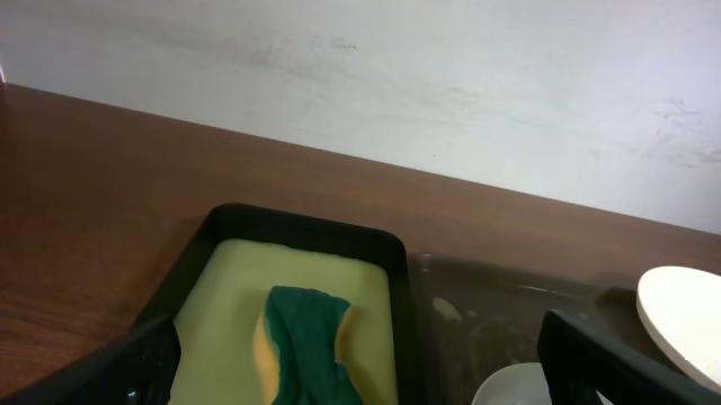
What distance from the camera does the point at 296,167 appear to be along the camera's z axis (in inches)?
21.91

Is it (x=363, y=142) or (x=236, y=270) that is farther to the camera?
(x=363, y=142)

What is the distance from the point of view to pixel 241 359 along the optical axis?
0.262 m

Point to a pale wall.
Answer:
(452, 78)

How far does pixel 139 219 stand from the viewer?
375mm

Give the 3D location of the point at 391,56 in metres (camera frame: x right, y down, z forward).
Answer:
(0.045, -0.222, 0.552)

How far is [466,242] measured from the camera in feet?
1.566

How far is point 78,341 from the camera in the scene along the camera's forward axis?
24.9 centimetres

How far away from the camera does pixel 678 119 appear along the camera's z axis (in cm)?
58.9

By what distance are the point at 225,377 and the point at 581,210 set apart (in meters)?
0.647

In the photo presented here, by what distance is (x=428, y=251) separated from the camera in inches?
17.42

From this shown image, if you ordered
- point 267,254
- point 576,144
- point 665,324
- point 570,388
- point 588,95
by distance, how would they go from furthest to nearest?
point 576,144
point 588,95
point 665,324
point 267,254
point 570,388

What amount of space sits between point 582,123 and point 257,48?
534mm

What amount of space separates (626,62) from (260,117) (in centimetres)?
57.6

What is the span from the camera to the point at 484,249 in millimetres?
473

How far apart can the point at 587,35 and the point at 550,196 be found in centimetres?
27.2

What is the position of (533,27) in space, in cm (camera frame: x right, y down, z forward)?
(24.9, -25.5, 52.7)

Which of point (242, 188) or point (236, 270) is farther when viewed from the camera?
point (242, 188)
